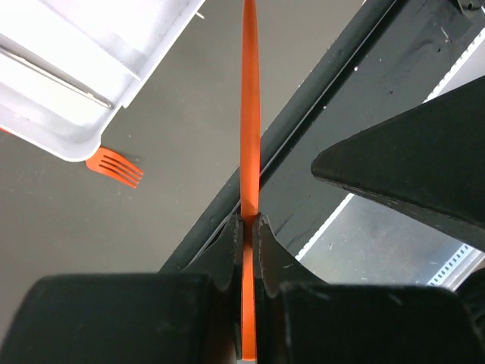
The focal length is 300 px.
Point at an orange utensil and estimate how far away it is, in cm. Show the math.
Pixel: (107, 162)
Edges: (110, 176), (119, 154)
Span in the image = √((119 − 110)² + (176 − 154)²) = 24 px
Physical span ≈ 2.2 cm
Depth = focal length × physical span / span in the image = 300 × 2.2 / 24 = 27.5 cm
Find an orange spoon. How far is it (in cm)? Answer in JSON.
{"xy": [250, 75], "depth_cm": 11.6}
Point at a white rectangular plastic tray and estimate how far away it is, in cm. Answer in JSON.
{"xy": [103, 47], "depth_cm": 22.7}
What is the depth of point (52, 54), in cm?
21.6
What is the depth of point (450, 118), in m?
0.09
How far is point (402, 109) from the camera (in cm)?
36.7
